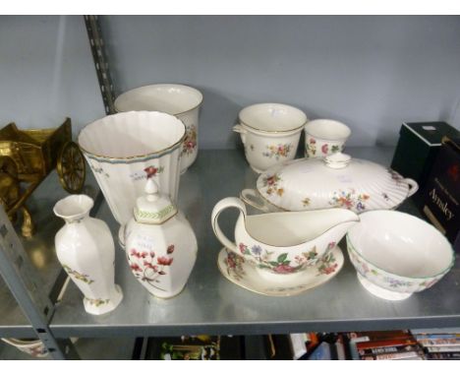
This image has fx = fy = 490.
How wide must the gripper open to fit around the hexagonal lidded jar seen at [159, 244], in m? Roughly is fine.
0.09 meters
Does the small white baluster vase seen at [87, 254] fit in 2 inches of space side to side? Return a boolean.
false
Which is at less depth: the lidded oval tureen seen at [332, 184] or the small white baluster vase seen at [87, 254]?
the small white baluster vase
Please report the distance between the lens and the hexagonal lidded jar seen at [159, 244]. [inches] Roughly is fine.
25 inches
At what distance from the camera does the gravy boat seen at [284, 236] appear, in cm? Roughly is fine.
78 centimeters
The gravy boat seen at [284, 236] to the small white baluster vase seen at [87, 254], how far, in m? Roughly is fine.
0.30 meters
